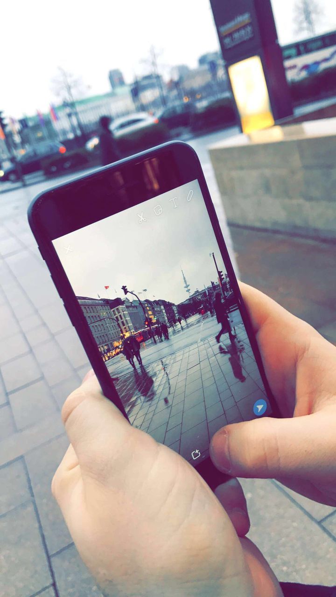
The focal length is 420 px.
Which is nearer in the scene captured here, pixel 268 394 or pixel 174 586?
pixel 174 586

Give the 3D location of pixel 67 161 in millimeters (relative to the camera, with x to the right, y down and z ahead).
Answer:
(-4947, -6761, 20422)

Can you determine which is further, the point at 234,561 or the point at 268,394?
the point at 268,394

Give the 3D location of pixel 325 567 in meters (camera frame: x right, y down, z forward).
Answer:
(0.66, 1.14, 1.75)

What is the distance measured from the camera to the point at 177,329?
1.16m

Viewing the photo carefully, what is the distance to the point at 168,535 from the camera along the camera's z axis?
0.81 metres

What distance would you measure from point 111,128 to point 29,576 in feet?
71.7

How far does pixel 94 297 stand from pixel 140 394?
0.97 feet

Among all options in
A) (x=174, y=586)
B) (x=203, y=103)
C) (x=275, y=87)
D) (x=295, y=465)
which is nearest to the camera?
(x=174, y=586)

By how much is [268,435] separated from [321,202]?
3.88 m

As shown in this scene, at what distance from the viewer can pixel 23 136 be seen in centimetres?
4100

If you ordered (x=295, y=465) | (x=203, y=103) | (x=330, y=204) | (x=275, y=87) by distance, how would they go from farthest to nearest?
(x=203, y=103) → (x=275, y=87) → (x=330, y=204) → (x=295, y=465)

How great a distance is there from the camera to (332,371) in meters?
1.08

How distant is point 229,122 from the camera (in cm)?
2019

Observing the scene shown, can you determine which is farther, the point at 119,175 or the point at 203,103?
the point at 203,103

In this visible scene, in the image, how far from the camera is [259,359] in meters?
1.27

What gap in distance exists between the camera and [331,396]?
3.43ft

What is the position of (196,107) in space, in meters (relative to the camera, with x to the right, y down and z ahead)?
(1.40, -9.51, 20.66)

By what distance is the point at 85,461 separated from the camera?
894mm

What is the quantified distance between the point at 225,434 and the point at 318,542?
3.83 feet

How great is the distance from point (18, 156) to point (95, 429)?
25674 millimetres

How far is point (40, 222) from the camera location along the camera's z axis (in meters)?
0.99

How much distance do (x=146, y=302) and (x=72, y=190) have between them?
34cm
